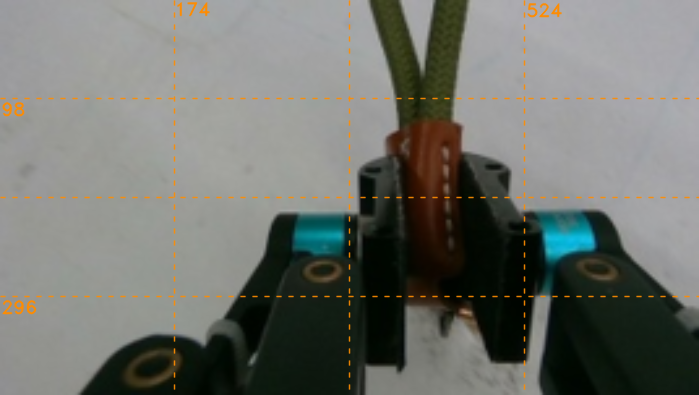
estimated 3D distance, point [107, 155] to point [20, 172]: 52 millimetres.
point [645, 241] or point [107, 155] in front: Point [645, 241].
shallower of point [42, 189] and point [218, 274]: Point [218, 274].
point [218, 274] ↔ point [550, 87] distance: 171 millimetres.
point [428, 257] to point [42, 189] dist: 238 millimetres.
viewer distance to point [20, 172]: 261 millimetres.
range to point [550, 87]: 204 millimetres.
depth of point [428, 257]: 93 millimetres.
